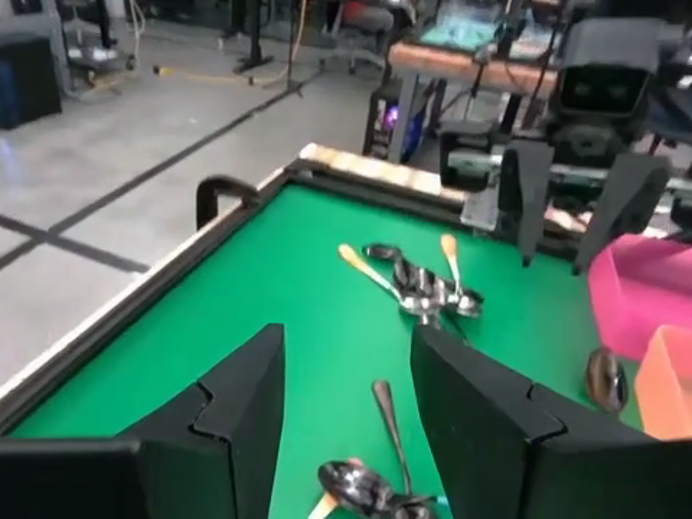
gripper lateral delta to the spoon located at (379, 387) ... 0.06 m right.
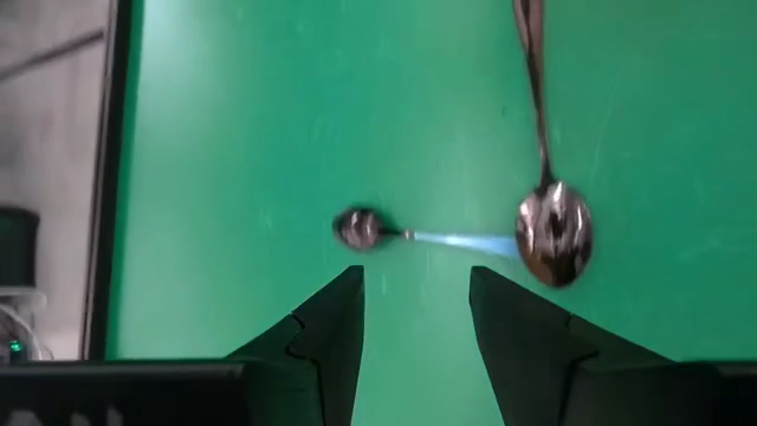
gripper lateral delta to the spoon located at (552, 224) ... 0.09 m right.
